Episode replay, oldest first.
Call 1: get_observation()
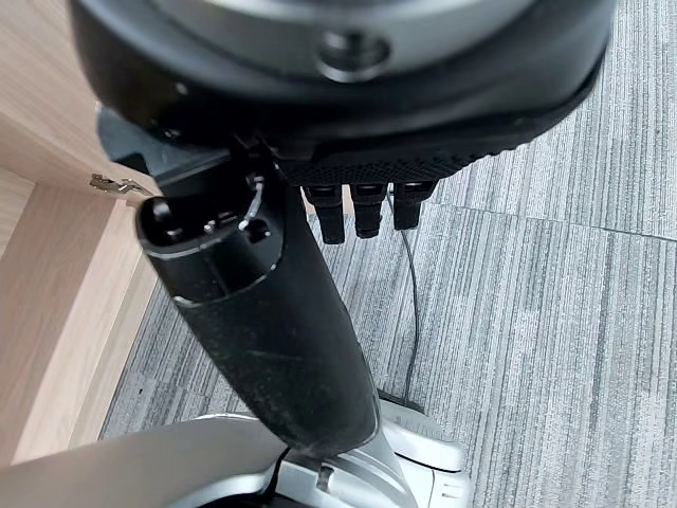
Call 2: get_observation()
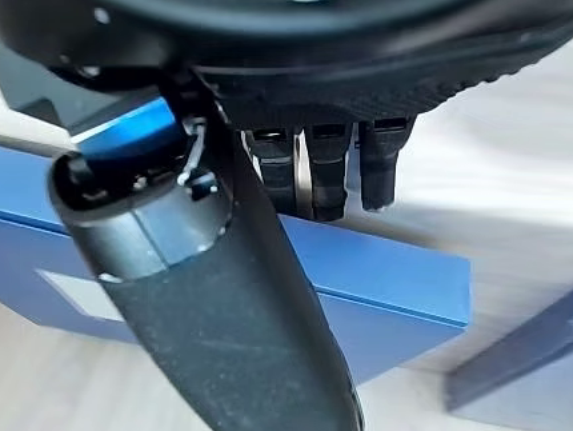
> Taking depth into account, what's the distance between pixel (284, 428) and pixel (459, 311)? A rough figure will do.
0.12 m
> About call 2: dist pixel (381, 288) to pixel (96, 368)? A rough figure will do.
0.31 m
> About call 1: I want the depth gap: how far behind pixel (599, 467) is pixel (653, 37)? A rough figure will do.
0.16 m
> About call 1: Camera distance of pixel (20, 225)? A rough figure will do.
0.67 m
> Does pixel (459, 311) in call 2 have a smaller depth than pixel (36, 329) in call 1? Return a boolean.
true
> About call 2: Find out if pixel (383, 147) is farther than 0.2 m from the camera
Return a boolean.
false
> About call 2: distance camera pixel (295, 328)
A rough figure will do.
0.07 m
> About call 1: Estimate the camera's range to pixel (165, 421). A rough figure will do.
0.59 m
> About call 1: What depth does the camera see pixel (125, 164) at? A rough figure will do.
0.06 m
